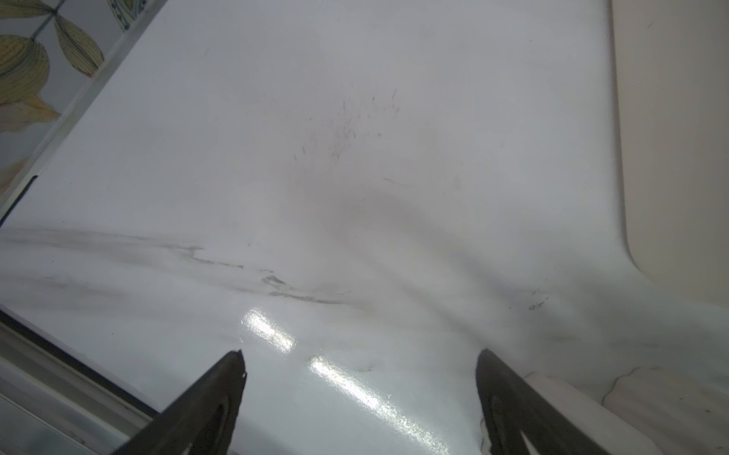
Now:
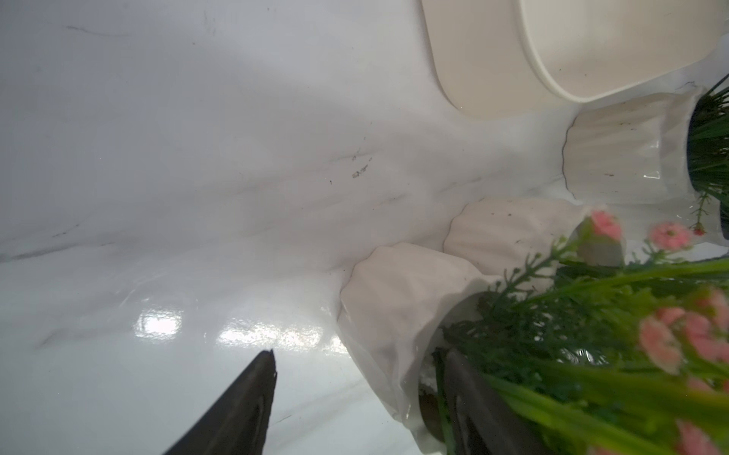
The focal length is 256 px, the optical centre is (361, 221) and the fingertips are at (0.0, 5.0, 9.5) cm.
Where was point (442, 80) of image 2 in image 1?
[635, 247]
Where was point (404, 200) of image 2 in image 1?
[572, 342]
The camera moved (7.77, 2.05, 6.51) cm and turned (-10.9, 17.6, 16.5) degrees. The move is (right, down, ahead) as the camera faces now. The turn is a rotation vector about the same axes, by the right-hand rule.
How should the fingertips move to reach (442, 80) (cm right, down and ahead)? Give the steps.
Same point in image 1: (635, 247)
Lens distortion: small, but non-square pixels can throw off triangulation
Depth by eye ~ 18.7 cm
Right of the camera ~ 6.0 cm
Down from the camera ~ -9.7 cm
From the fingertips = (right, down, depth) - fingertips = (6.0, -9.7, 18.7) - (0.0, 5.0, 9.5) = (6.0, -14.7, 9.2) cm
Between the fingers? no
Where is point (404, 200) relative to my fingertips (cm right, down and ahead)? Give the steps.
Same point in image 1: (572, 342)
Lens distortion: small
Without the rotation = (572, 342) rotated by (10.9, -17.6, -16.5) degrees = (472, 232)
Shift in x = 472 - 404 = 68 px
Pixels from centre = 472 - 361 = 111 px
Depth = (focal length * move right - pixels from centre * move ahead) / shift = (256 * 7.77 - 111 * 6.51) / 68 = (1989.12 - 722.61) / 68 = 1266.51 / 68 = 18.6 cm
Right of the camera = (x - centre x) * depth / focal length = (404 - 361) * 18.6 / 256 = 3.1 cm
Down from the camera = (y - centre y) * depth / focal length = (200 - 221) * 18.6 / 256 = -1.5 cm
From the fingertips = (right, down, depth) - fingertips = (3.1, -1.5, 18.6) - (0.0, 5.0, 9.5) = (3.1, -6.5, 9.1) cm
Between the fingers? no
